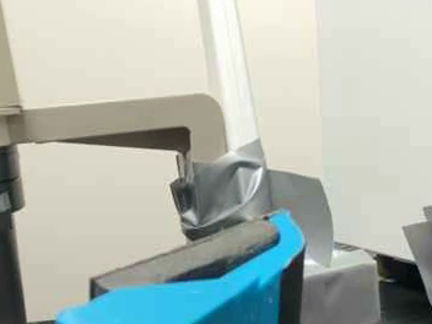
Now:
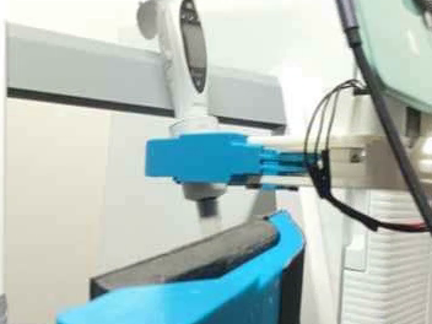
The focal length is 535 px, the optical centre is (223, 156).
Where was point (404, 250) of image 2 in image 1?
out of view
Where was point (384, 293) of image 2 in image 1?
out of view
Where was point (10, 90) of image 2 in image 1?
out of view
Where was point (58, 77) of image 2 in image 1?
out of view
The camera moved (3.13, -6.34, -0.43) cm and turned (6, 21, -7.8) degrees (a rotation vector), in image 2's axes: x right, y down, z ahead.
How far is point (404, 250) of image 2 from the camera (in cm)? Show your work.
In image 1: out of view, so can't triangulate
Estimated depth ≈ 51.8 cm
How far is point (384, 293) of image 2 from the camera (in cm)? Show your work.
In image 1: out of view, so can't triangulate
Estimated depth ≈ 48.8 cm
